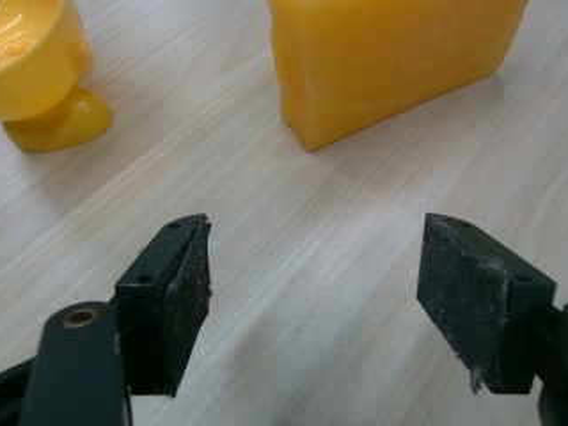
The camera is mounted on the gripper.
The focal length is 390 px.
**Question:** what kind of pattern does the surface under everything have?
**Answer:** light wood grain streaks

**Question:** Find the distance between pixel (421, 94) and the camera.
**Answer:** 174 mm.

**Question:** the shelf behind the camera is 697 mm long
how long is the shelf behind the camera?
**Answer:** 697 mm

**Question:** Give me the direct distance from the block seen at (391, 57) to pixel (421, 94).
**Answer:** 32 mm.

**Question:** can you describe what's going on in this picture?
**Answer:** a pair of black gripper fingers is held open above a pale wood-look surface. a yellow-orange block sits near the top, and part of a shiny yellow cup-like object shows in the upper left corner.

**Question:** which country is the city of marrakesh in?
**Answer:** morocco

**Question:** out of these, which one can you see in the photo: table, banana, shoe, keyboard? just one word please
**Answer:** table

